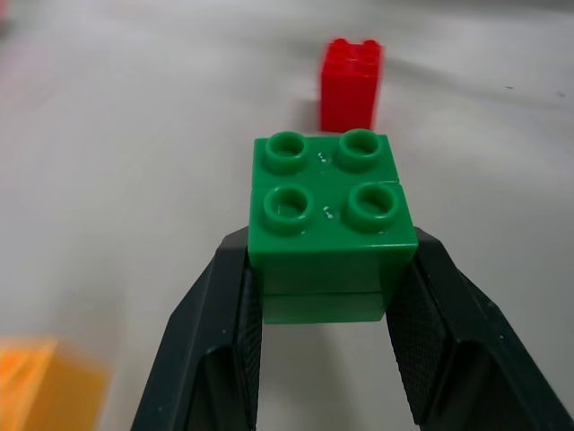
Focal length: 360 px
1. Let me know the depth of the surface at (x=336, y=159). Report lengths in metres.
Looks like 0.084 m.
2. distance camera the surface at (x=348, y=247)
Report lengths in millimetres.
69 mm from the camera.
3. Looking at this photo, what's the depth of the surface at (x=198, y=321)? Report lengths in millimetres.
It's 61 mm away.
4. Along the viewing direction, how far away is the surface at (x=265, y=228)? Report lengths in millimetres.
I'd estimate 74 mm.
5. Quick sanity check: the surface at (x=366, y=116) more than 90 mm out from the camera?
yes
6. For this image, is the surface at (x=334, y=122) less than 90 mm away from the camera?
no
